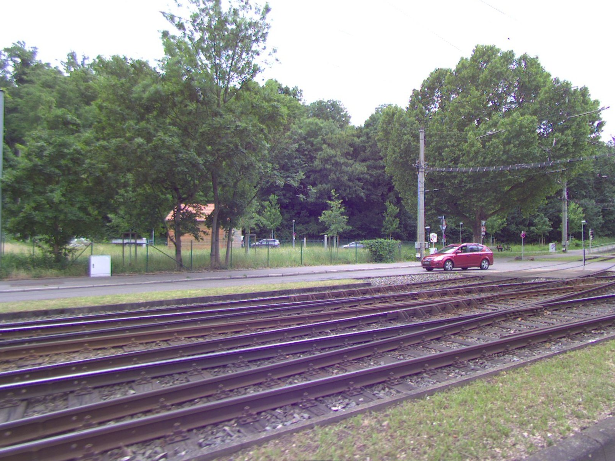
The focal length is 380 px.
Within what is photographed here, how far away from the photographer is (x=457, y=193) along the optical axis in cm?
4192

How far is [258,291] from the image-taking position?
420 inches

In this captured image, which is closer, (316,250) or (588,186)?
(316,250)

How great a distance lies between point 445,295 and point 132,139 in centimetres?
1354

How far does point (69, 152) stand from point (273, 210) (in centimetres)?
3788

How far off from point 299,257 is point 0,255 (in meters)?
15.6

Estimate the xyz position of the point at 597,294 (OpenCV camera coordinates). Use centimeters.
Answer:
(814, 174, 1032)

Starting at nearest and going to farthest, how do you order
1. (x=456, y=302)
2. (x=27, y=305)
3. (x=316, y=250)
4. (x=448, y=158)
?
(x=27, y=305)
(x=456, y=302)
(x=316, y=250)
(x=448, y=158)

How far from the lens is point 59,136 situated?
689 inches

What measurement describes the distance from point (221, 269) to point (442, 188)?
3397 cm

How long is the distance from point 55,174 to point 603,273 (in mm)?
26635

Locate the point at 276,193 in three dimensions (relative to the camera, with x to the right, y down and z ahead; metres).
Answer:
(-4.52, -5.25, 56.40)

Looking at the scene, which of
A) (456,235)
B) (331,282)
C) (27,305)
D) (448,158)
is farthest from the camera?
(456,235)

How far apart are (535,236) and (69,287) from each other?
233ft

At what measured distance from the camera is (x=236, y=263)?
2265 centimetres

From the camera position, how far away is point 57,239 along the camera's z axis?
18.5 m

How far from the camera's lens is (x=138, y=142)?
51.1 feet

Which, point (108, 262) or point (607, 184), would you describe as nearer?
point (108, 262)

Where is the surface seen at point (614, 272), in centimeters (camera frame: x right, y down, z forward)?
(1495, 198, 1789)

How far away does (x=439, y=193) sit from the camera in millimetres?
42723

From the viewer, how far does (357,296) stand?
9714 millimetres

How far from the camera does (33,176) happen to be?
18.9 meters
